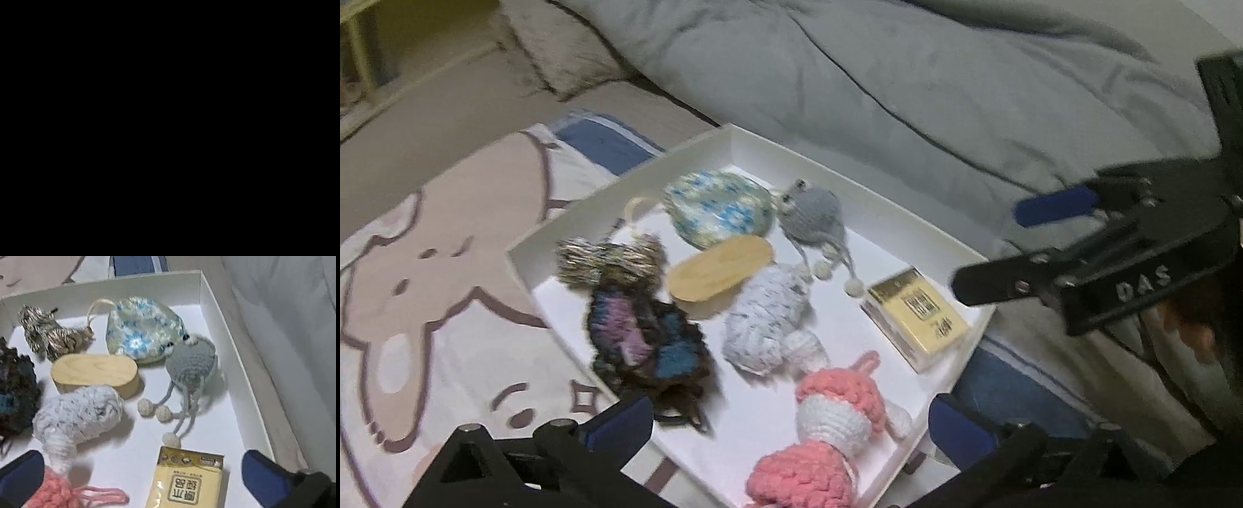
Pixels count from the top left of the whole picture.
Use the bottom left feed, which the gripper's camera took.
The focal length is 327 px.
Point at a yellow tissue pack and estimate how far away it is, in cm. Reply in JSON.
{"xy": [185, 500], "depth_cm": 22.8}
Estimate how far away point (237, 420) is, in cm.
29.9
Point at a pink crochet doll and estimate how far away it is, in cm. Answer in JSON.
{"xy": [55, 500], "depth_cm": 21.7}
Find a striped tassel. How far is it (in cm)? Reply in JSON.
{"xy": [47, 332], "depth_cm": 35.6}
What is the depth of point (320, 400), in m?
0.284
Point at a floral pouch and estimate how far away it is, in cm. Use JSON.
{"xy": [143, 334], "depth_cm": 34.8}
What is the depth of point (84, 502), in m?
0.256
